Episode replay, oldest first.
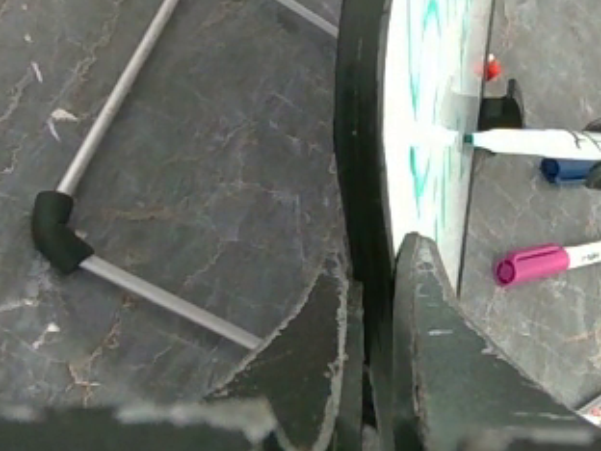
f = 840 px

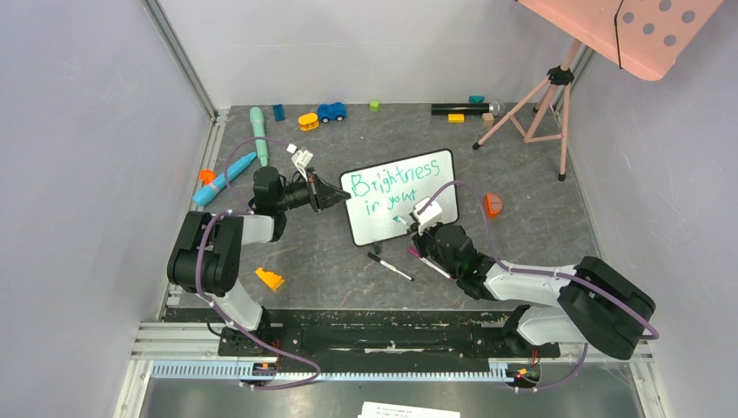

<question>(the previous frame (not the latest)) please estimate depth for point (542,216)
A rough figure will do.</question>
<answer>about 39cm</answer>
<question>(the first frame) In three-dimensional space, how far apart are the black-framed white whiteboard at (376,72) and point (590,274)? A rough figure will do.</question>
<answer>about 32cm</answer>
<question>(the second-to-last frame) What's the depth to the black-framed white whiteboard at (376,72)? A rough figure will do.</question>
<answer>about 10cm</answer>
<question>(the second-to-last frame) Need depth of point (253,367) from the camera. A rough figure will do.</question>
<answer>about 9cm</answer>
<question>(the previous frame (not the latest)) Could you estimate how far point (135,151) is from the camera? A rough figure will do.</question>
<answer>about 29cm</answer>
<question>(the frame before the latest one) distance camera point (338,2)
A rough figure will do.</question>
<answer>about 38cm</answer>
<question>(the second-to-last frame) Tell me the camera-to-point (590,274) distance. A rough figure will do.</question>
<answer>about 39cm</answer>
